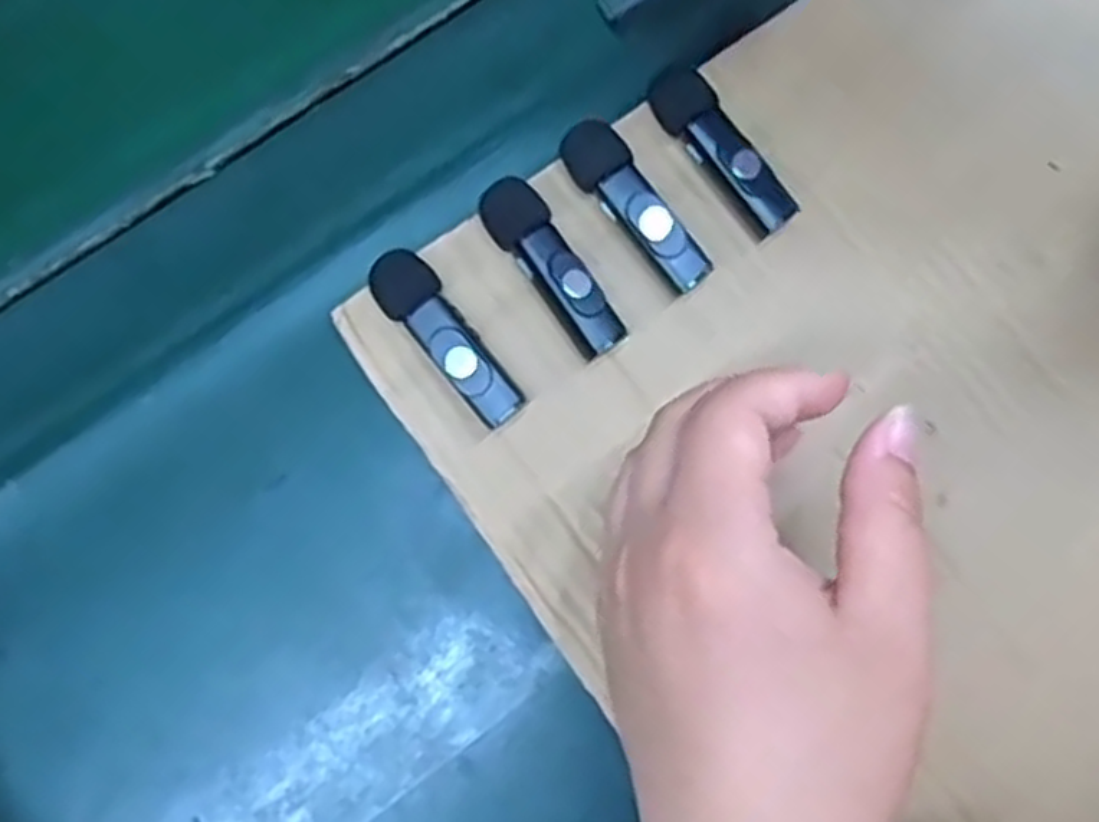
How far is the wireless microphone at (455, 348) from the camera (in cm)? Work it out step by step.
Edges: (380, 256), (509, 417)
Actual span across the line of sight ~ 6.6 cm
Span in pixels = sqrt((509 - 380)**2 + (417 - 256)**2) = 206 px
Focal length ~ 1020 px
Distance from the camera = focal length * actual span / span in pixels = 1020 * 6.6 / 206 = 32.7 cm
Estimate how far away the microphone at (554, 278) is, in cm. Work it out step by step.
Edges: (491, 184), (616, 345)
Actual span across the line of sight ~ 6.6 cm
Span in pixels = sqrt((616 - 491)**2 + (345 - 184)**2) = 204 px
Distance from the camera = focal length * actual span / span in pixels = 1020 * 6.6 / 204 = 33.0 cm
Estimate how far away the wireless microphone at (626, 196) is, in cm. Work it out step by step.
Edges: (573, 126), (690, 290)
Actual span across the line of sight ~ 6.6 cm
Span in pixels = sqrt((690 - 573)**2 + (290 - 126)**2) = 201 px
Distance from the camera = focal length * actual span / span in pixels = 1020 * 6.6 / 201 = 33.5 cm
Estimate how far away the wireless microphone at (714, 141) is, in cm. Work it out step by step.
Edges: (662, 74), (779, 230)
Actual span across the line of sight ~ 6.5 cm
Span in pixels = sqrt((779 - 662)**2 + (230 - 74)**2) = 195 px
Distance from the camera = focal length * actual span / span in pixels = 1020 * 6.5 / 195 = 34.0 cm
